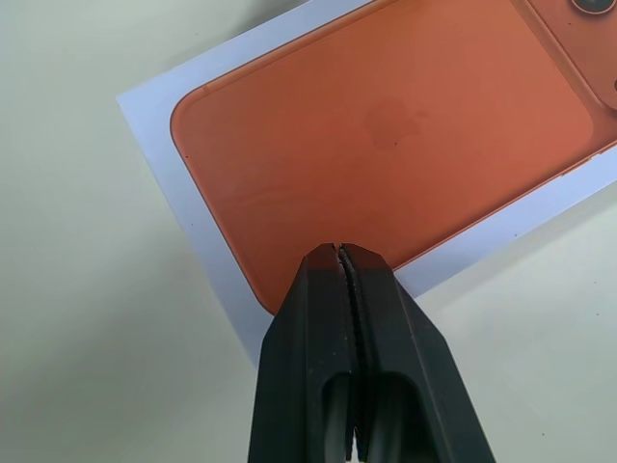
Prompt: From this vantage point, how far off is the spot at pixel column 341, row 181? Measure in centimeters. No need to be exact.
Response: From the viewpoint of this photo, the spot at pixel column 341, row 181 is 11 cm away.

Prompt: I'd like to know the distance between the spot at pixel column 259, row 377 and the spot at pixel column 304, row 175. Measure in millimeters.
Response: The spot at pixel column 304, row 175 lies at a distance from the spot at pixel column 259, row 377 of about 63 mm.

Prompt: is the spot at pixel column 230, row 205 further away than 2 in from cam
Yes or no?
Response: Yes

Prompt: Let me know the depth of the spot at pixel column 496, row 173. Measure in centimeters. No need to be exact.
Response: The spot at pixel column 496, row 173 lies at roughly 11 cm from the camera.

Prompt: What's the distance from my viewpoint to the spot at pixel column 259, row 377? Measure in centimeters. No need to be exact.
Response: The spot at pixel column 259, row 377 lies at roughly 6 cm from the camera.

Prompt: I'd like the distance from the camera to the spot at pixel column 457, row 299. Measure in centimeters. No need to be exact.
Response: Measured from the camera, the spot at pixel column 457, row 299 is 13 cm away.

